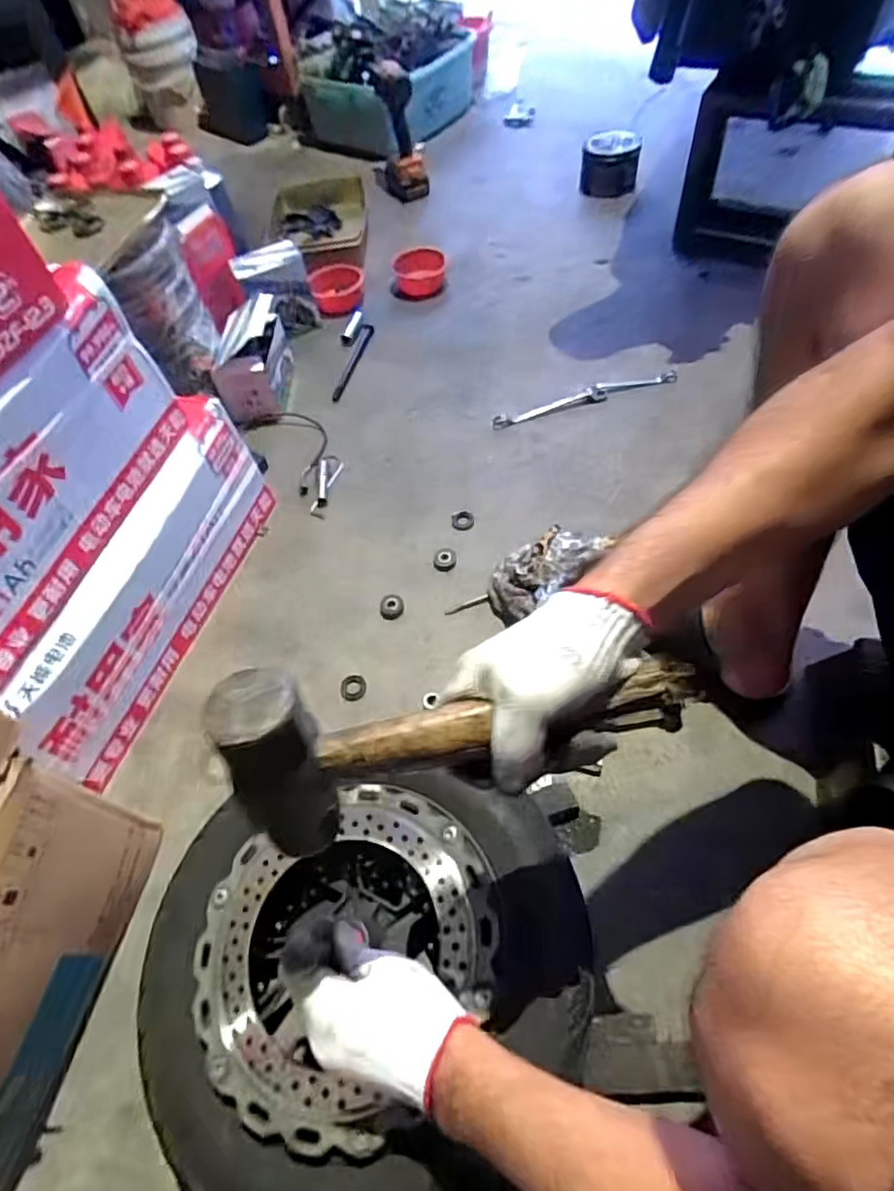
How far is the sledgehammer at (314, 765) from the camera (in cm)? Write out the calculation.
Edge pixels: (203, 712), (697, 696)
True size parallel to the image plane ≈ 27.8 cm
Apparent size = √((697 − 203)² + (712 − 696)²) = 494 px
Focal length ≈ 600 px
Depth = focal length × true size / apparent size = 600 × 27.8 / 494 = 33.8 cm
